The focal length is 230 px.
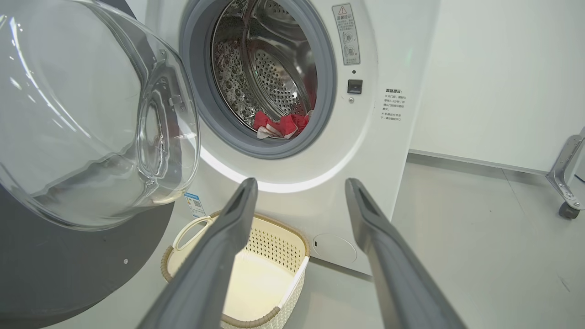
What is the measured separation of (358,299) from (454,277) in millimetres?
256

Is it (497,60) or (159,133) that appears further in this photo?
(497,60)

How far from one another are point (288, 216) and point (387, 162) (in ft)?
0.866

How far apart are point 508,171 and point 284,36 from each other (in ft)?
3.419

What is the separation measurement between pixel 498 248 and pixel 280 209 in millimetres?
630

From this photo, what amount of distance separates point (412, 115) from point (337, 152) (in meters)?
0.135

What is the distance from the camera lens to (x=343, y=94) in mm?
359

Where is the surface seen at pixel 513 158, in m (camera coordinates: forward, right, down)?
(0.784, 0.815, -0.079)

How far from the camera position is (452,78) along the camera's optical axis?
734mm

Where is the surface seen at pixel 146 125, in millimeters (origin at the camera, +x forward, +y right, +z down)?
(268, -175, -66)

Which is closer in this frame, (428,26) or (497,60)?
(428,26)

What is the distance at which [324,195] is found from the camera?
1.501 feet

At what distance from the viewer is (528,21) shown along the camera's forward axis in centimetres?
58.3

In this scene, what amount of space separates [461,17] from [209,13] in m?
0.734

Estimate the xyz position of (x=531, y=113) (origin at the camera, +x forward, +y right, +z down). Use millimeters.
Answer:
(689, 789, -218)

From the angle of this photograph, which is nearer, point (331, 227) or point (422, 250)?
point (331, 227)

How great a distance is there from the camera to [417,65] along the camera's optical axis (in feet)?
0.948

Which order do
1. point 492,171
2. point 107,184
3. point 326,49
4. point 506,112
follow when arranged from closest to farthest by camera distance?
point 107,184 < point 326,49 < point 506,112 < point 492,171

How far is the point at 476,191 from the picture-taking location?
0.811 m

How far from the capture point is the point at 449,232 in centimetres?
66.5

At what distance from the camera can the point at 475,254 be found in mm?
595

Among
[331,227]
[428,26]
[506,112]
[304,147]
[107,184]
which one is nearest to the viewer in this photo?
[107,184]

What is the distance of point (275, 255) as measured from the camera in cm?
58.7
